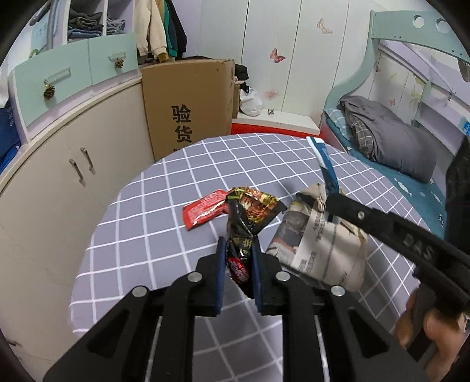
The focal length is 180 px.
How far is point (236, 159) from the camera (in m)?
0.29
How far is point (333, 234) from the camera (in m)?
0.18
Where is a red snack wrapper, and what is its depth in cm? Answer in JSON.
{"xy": [198, 212], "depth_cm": 19.7}
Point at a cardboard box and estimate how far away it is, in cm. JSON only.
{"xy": [188, 97], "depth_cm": 76.3}
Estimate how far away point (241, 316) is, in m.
0.13
